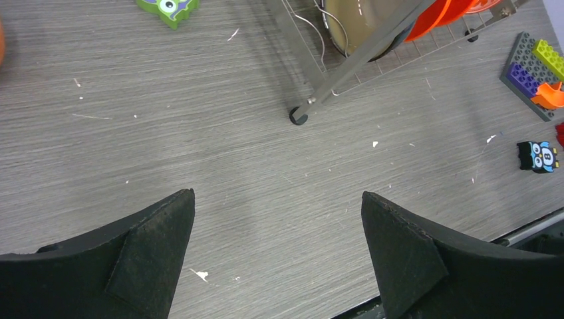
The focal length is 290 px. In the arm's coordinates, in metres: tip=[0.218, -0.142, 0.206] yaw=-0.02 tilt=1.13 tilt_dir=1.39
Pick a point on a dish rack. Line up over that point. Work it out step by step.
Dish rack: pixel (335, 73)
Spot straight below the gripper: (226, 213)
Error right in the image ≈ 0.077 m
Error up in the image ≈ 0.122 m
Image right, in the arm's axes = (cos(yaw), sin(yaw)) = (cos(-0.02), sin(-0.02)) = (1.000, -0.020)
Image up, in the arm's axes = (-sin(yaw), cos(yaw)) = (0.020, 1.000)
Move = error right × image right + error up × image up = 0.077 × (1.000, -0.020) + 0.122 × (0.020, 1.000) = (0.079, 0.120) m
Goal = tip + move = (0.218, -0.142) + (0.079, 0.120) = (0.297, -0.022) m
Distance to move = √(0.079² + 0.120²) = 0.144 m
Lined up before the move (within 0.02 m)? 0.144 ≥ 0.02, so no
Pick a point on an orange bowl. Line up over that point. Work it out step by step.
Orange bowl: pixel (429, 18)
Spot straight below the gripper: (226, 213)
Error right in the image ≈ 0.214 m
Error up in the image ≈ 0.225 m
Image right, in the arm's axes = (cos(yaw), sin(yaw)) = (cos(-0.02), sin(-0.02)) = (1.000, -0.020)
Image up, in the arm's axes = (-sin(yaw), cos(yaw)) = (0.020, 1.000)
Move = error right × image right + error up × image up = 0.214 × (1.000, -0.020) + 0.225 × (0.020, 1.000) = (0.218, 0.221) m
Goal = tip + move = (0.218, -0.142) + (0.218, 0.221) = (0.436, 0.079) m
Distance to move = √(0.218² + 0.221²) = 0.310 m
Lined up before the move (within 0.02 m)? 0.310 ≥ 0.02, so no
